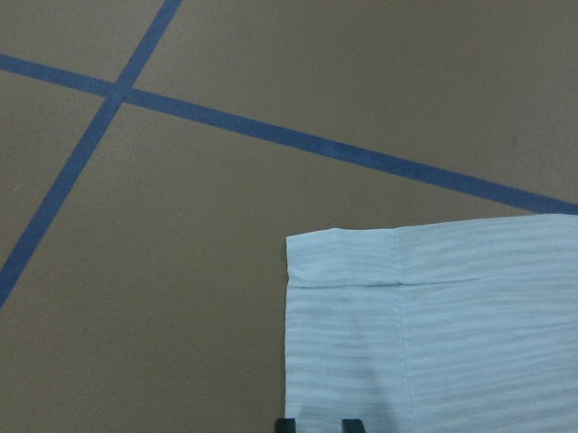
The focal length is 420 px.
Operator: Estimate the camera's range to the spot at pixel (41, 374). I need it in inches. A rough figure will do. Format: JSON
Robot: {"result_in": 7}
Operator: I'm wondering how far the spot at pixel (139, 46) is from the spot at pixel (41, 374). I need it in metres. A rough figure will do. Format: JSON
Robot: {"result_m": 0.18}
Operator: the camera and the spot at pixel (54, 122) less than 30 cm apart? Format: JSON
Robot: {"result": true}
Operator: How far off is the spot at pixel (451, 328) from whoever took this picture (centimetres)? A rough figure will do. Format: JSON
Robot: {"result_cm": 18}
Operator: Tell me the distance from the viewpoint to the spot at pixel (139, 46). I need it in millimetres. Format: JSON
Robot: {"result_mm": 244}
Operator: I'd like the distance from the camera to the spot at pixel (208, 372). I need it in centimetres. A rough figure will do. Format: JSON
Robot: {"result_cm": 17}
